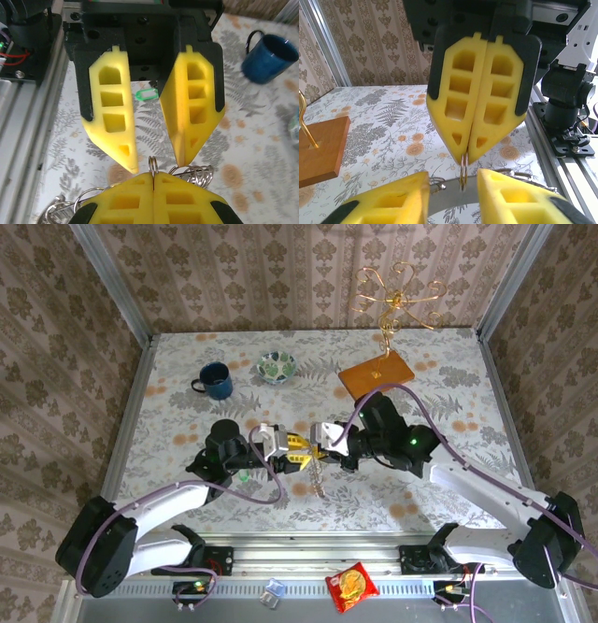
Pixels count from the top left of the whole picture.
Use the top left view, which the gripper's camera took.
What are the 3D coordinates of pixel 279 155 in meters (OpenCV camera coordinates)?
(0.257, 0.087, 0.361)

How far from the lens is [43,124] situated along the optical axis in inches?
11.97

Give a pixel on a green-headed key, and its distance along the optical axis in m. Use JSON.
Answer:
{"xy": [146, 94], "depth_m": 0.366}

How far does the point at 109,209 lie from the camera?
0.06m

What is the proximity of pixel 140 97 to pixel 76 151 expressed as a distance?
0.15m

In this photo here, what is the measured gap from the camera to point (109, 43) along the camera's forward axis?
93 millimetres

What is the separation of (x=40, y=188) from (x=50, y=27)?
314 millimetres

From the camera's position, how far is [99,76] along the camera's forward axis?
0.296ft

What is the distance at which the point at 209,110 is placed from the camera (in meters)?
0.10

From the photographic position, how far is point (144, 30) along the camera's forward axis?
0.345 feet

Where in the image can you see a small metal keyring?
[151,164]

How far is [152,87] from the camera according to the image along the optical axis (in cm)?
37.7

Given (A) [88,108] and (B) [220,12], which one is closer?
(A) [88,108]

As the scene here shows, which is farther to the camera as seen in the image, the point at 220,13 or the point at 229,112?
the point at 229,112

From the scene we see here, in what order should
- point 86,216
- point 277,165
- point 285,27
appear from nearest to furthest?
1. point 86,216
2. point 277,165
3. point 285,27

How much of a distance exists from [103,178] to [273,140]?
34.6 centimetres

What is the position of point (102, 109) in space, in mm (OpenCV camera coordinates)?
(-24, -1, 89)

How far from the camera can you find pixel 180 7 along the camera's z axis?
110 mm

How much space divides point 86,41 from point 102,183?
236 millimetres
